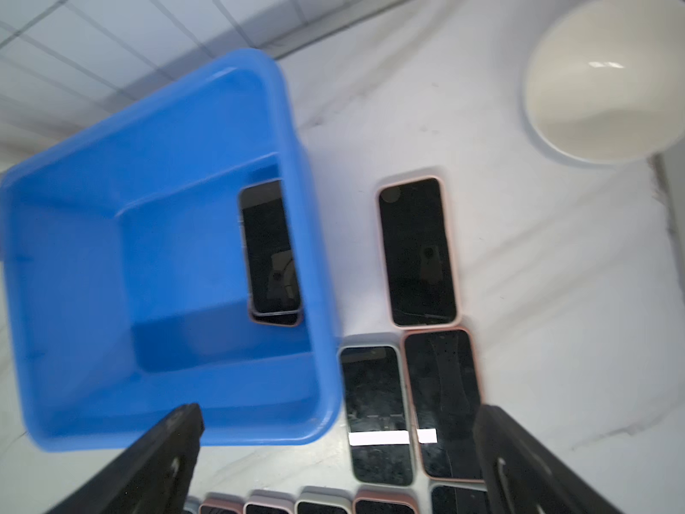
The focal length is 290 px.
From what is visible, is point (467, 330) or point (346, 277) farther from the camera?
point (346, 277)

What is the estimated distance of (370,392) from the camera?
0.33 m

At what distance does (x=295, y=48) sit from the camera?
1.225ft

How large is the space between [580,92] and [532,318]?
20.8cm

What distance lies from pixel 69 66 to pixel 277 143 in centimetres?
36.8

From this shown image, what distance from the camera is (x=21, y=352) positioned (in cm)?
32.7

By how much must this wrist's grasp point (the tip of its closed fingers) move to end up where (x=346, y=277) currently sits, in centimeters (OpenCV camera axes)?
(0.5, -2.8, 24.7)

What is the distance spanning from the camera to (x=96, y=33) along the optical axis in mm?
342

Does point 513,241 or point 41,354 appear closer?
point 513,241

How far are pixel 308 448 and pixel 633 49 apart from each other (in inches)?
20.21

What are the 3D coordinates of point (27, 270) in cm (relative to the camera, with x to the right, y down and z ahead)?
(-37.9, 1.5, 34.1)

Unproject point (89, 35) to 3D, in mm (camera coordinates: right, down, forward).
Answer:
(-305, -248, 343)

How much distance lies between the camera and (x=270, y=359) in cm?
36.3

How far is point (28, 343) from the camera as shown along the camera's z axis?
0.33 metres

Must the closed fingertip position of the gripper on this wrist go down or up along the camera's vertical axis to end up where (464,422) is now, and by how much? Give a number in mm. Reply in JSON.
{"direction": "down", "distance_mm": 108}

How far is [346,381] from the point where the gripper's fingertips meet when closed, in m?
0.25

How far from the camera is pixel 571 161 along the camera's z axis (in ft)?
0.92

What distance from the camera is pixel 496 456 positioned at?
0.09 metres

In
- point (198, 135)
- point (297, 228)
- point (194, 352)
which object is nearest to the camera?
point (297, 228)

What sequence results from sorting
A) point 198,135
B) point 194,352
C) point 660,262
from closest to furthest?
point 660,262
point 198,135
point 194,352

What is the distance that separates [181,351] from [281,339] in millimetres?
164

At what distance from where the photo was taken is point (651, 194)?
10.35 inches

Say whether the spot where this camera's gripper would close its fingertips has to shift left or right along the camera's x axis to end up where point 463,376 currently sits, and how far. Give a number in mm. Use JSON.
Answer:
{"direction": "right", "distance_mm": 125}

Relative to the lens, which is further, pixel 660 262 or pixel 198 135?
pixel 198 135

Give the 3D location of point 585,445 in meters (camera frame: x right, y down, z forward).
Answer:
(0.232, 0.168, 0.276)

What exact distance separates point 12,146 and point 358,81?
606 mm

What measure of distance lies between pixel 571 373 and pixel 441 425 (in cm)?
13.4
